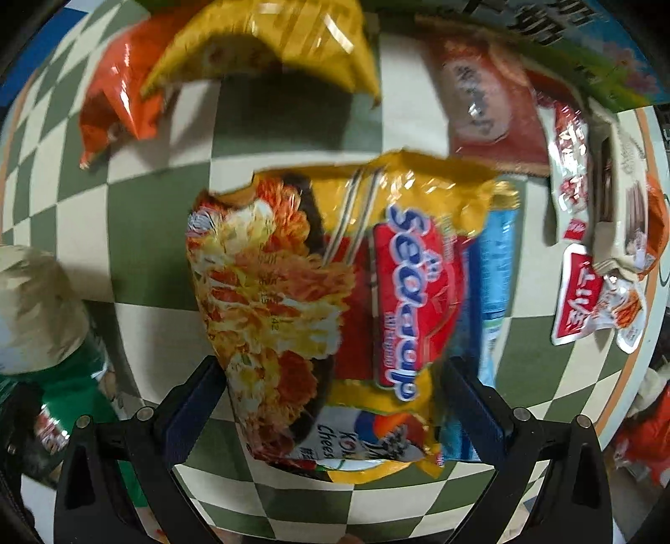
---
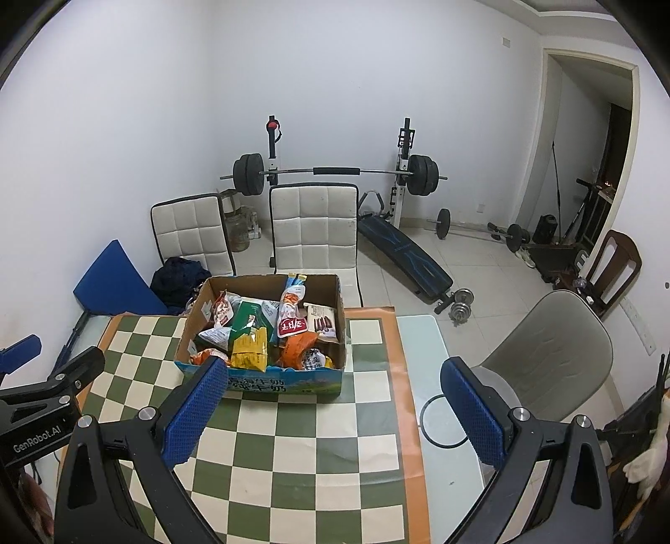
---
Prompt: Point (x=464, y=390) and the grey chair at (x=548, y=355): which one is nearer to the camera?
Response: point (x=464, y=390)

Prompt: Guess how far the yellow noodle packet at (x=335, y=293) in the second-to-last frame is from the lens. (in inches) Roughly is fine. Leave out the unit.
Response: 3

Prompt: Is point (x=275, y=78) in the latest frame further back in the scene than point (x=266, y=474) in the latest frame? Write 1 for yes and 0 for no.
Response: 1

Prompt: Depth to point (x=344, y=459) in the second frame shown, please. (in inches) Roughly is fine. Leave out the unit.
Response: 16

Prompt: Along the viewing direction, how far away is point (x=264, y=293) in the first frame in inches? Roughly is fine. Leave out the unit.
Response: 4

